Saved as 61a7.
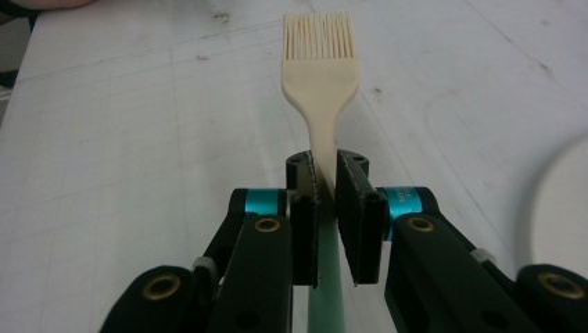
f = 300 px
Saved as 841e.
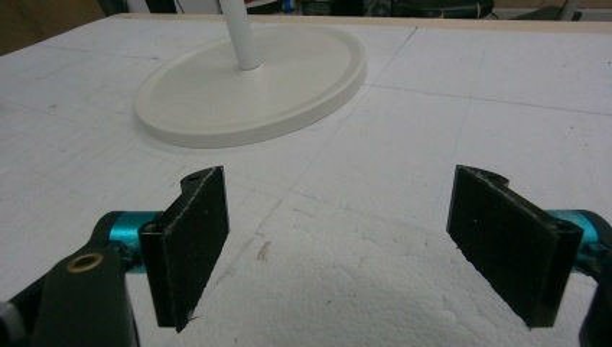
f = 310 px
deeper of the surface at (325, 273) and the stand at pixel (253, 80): stand at pixel (253, 80)
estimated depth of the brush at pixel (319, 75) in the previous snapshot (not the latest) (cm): 12
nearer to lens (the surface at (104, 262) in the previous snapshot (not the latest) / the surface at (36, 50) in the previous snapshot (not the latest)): surface at (104, 262) in the previous snapshot (not the latest)
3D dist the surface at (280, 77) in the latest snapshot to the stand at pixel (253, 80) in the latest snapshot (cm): 2
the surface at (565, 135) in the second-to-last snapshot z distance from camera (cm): 18
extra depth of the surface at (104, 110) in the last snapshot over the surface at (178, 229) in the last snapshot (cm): 22
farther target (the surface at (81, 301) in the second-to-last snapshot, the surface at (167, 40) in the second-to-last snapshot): surface at (167, 40) in the second-to-last snapshot
